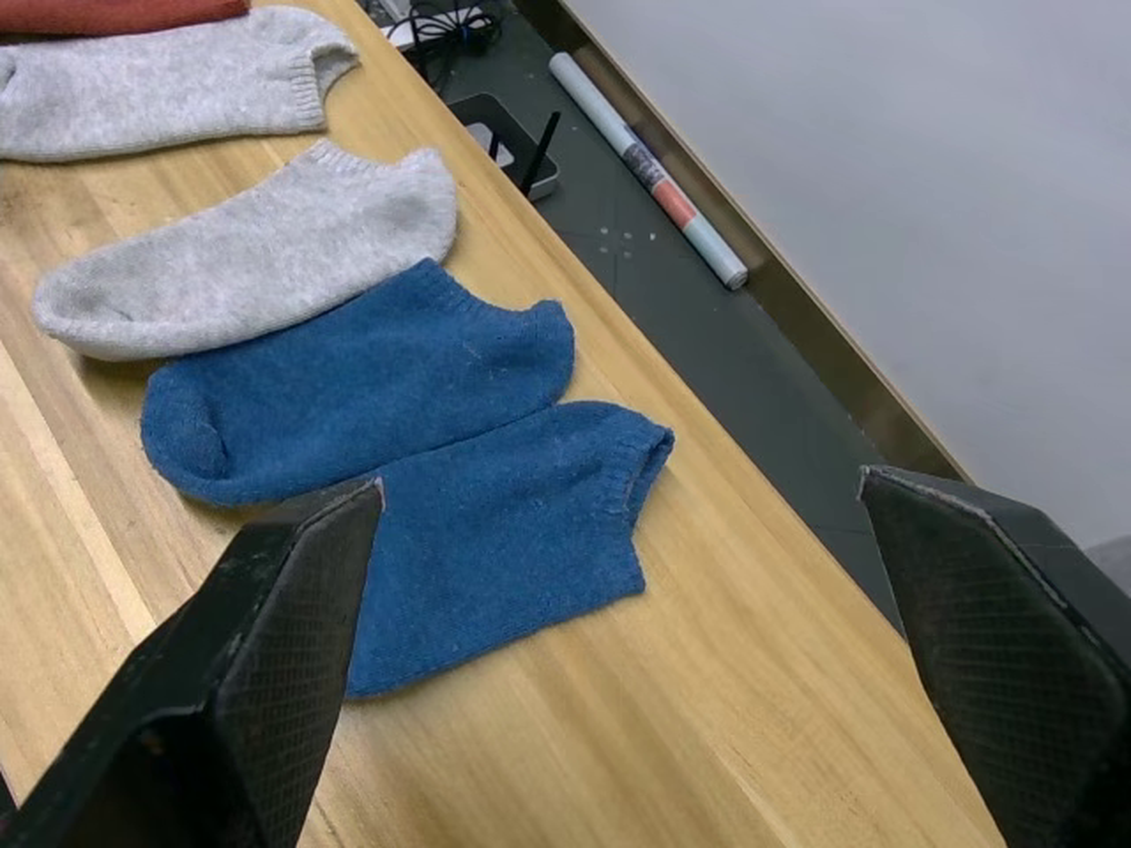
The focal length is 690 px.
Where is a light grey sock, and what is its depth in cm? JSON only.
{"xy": [336, 221], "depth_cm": 33.2}
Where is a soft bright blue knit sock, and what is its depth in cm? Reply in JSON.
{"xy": [417, 366], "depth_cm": 30.0}
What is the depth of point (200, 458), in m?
0.252
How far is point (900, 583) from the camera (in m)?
0.093
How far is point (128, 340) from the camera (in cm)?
27.1
